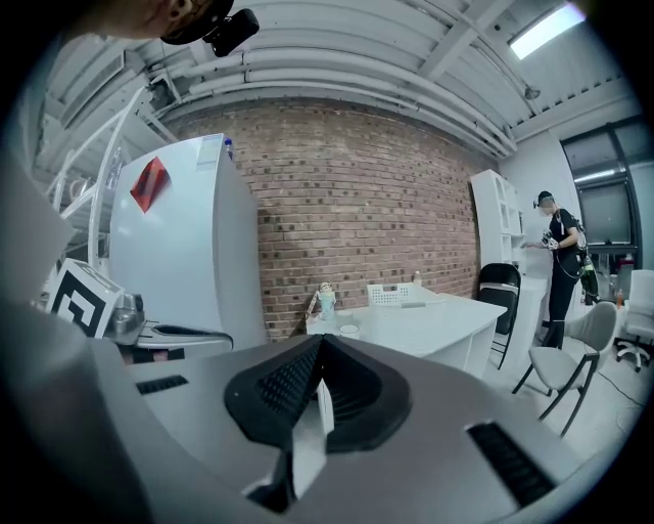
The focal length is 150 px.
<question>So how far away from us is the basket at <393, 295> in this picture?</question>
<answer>0.778 meters</answer>
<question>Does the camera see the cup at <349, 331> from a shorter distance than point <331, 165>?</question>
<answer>Yep</answer>
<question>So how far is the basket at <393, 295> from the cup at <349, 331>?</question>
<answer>0.360 meters</answer>
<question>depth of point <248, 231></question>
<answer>0.714 meters</answer>
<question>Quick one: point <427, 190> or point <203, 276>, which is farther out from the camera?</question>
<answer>Point <427, 190></answer>
